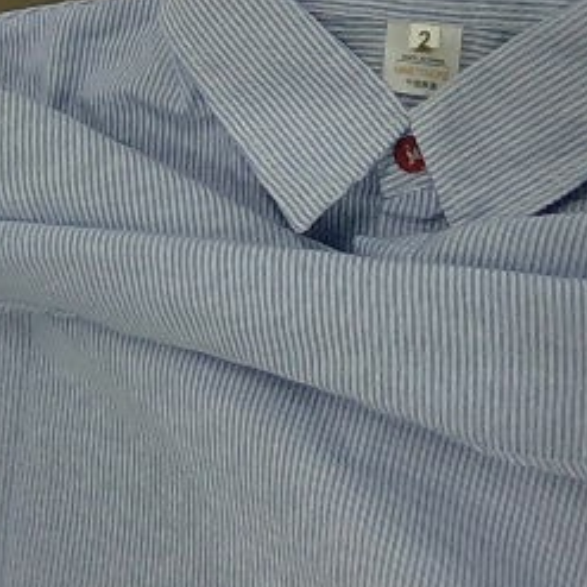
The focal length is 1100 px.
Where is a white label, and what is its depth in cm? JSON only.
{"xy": [421, 48], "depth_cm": 34.8}
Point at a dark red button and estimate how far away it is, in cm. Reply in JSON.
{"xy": [407, 153], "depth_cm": 34.8}
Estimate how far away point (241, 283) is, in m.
0.343
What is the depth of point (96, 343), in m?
0.398
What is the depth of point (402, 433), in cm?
34.9
